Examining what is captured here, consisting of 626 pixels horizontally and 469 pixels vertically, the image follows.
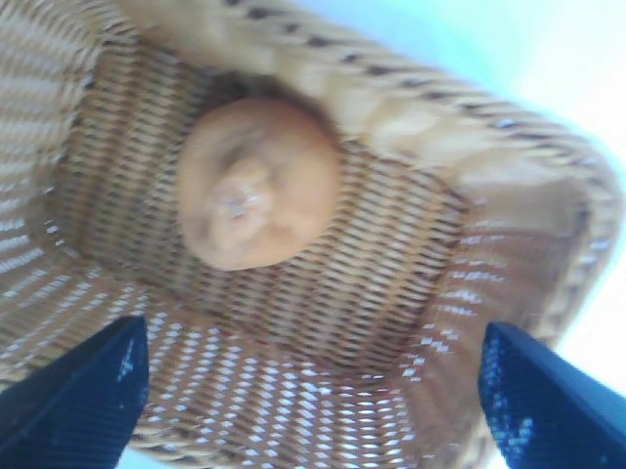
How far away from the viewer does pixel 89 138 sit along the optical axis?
26.5cm

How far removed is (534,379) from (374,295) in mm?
179

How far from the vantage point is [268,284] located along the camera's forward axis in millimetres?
278

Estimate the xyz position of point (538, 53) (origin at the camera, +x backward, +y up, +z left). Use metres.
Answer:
(-0.254, 0.089, -0.104)

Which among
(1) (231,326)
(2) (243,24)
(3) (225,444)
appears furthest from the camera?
(1) (231,326)

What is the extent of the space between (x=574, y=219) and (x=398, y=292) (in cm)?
10.7

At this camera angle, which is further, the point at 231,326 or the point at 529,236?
the point at 231,326

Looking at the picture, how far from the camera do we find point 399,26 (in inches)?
10.00

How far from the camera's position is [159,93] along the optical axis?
258 millimetres

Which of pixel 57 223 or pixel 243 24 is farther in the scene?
pixel 57 223

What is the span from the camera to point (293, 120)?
22.7 cm

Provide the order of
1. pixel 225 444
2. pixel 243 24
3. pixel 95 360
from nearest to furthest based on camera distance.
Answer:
pixel 95 360, pixel 243 24, pixel 225 444

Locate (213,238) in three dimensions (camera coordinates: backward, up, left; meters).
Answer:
(-0.213, -0.004, 0.049)

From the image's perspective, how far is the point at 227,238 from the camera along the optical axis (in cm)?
20.9

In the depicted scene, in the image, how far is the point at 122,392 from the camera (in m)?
0.105

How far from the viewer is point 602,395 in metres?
0.088

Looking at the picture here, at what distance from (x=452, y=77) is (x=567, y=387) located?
0.120 m

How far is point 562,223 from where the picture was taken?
0.650 ft

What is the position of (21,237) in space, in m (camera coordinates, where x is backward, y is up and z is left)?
(-0.267, -0.004, 0.165)

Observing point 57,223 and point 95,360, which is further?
point 57,223

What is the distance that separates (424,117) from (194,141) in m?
0.101

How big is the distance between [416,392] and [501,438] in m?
0.155

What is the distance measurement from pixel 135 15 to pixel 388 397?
0.231 meters
